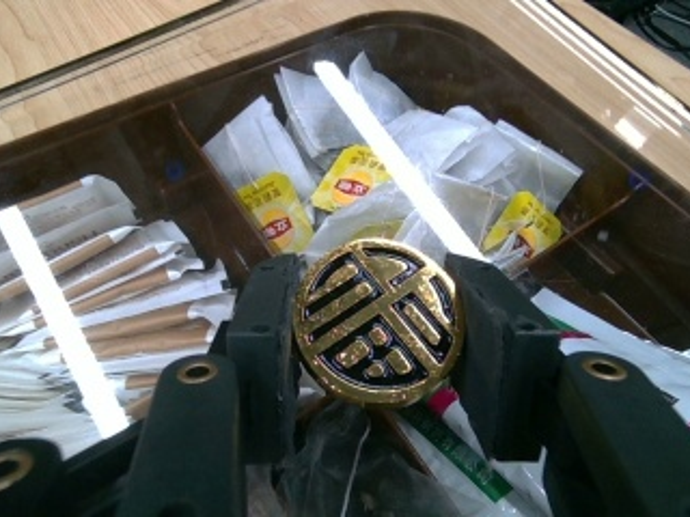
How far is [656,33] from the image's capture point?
1.476m

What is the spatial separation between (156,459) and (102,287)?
4.80 inches

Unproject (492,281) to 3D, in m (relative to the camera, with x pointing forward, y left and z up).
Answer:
(0.090, -0.028, -0.004)

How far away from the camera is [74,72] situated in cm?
26.5

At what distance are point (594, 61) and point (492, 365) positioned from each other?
299 mm

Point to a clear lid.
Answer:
[566,87]

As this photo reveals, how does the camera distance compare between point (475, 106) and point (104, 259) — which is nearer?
point (104, 259)

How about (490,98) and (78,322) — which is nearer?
(78,322)

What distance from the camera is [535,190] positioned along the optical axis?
191mm

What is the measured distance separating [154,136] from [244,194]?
0.042 m

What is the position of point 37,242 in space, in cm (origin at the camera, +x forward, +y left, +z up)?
(15.3, 10.3, 0.5)

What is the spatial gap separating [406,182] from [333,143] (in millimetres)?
42

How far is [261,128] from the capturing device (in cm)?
18.4

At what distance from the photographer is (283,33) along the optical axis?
0.296 meters

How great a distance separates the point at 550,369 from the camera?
74 mm

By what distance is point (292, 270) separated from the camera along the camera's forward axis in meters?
0.097

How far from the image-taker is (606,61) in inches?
11.92

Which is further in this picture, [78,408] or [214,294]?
[214,294]
